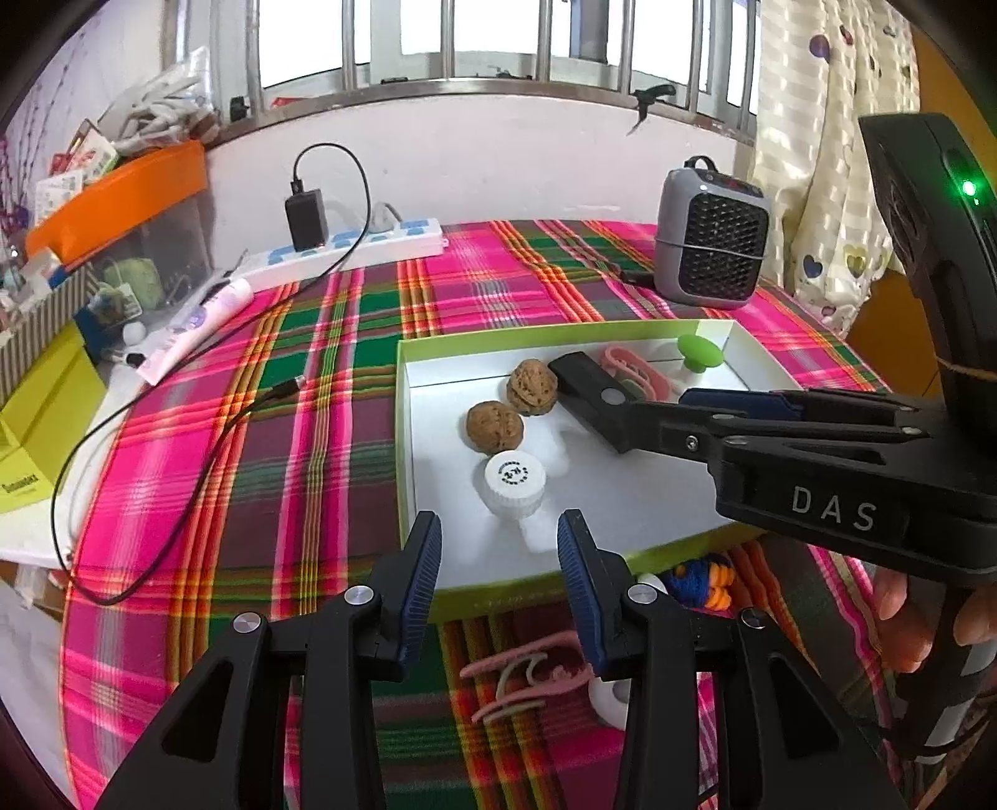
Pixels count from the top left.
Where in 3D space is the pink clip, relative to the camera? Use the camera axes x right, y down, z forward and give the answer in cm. (2.1, 8.8, 10.6)
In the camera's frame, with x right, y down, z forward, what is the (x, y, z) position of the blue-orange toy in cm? (8.0, 6.5, 13.1)
